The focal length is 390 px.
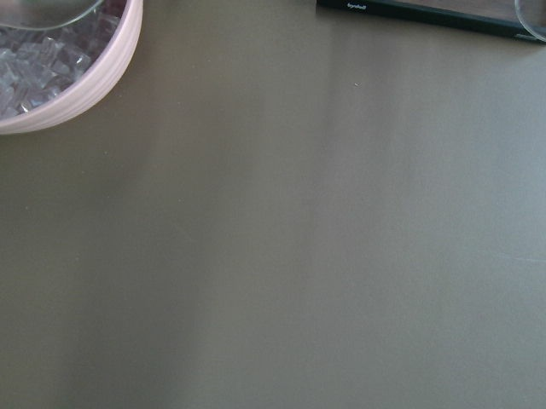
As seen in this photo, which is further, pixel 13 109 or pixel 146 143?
pixel 146 143

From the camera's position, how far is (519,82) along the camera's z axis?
0.333 metres

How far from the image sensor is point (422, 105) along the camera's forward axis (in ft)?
1.081

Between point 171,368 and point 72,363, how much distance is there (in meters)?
0.077

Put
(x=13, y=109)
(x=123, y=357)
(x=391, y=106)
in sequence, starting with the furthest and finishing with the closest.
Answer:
(x=391, y=106)
(x=123, y=357)
(x=13, y=109)

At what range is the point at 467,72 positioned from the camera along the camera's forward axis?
33.2 centimetres

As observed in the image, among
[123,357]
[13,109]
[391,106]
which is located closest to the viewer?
[13,109]

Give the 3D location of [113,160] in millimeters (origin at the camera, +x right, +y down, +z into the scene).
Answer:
(-130, -34, 318)

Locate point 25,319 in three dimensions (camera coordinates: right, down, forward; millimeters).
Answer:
(-194, 91, 307)

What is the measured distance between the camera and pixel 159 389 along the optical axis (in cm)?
30.6

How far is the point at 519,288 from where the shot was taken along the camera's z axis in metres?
0.322

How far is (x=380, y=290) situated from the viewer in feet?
1.044

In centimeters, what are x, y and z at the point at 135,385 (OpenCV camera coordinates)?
(-10.8, 14.2, 30.6)

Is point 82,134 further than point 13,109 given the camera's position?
Yes

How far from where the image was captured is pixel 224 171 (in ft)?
1.051

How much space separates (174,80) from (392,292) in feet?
0.814

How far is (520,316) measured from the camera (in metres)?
0.320

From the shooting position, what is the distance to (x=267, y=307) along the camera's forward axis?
0.314 m

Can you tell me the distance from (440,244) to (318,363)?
0.137 metres

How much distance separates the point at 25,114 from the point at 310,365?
0.861 feet

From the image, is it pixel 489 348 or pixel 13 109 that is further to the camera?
pixel 489 348

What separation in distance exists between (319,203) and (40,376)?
256 millimetres

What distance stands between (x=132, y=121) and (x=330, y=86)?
0.165 meters
